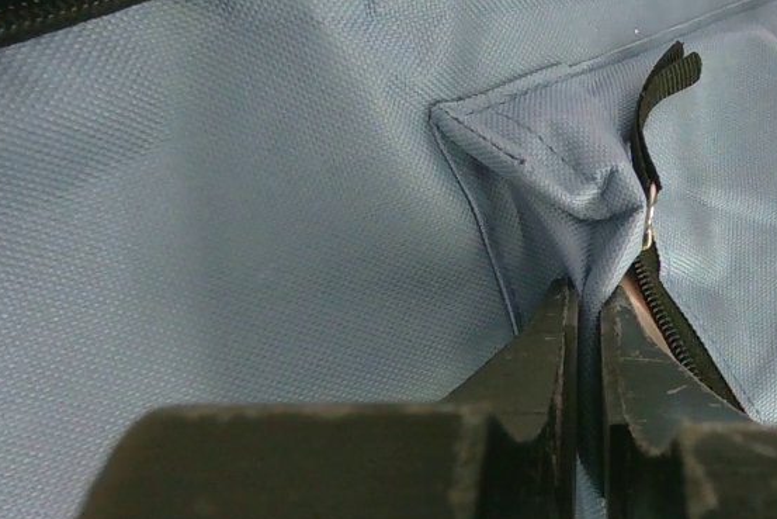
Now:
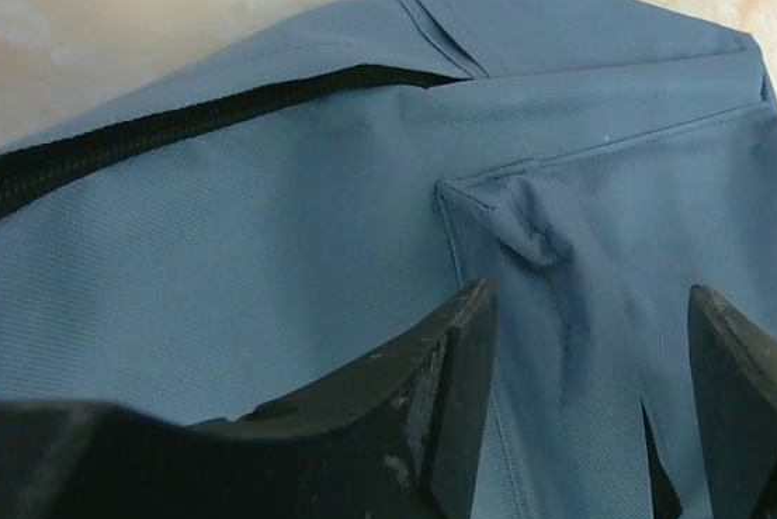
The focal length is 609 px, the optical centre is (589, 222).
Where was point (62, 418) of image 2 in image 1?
on the gripper
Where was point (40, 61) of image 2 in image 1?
out of view
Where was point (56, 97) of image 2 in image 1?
out of view
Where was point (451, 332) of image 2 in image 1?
on the gripper
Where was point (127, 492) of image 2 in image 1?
on the gripper
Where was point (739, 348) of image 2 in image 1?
on the gripper
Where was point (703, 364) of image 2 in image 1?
on the gripper
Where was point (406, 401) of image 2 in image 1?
on the gripper
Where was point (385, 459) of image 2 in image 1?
on the gripper
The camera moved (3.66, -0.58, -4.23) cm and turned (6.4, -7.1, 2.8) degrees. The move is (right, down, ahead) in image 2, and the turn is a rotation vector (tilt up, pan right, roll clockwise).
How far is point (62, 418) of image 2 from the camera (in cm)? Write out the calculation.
In image 1: it moves with the camera, so can't triangulate
Depth ~ 3.3 cm
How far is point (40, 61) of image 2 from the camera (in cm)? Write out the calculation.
In image 1: out of view, so can't triangulate
Depth ~ 19.7 cm
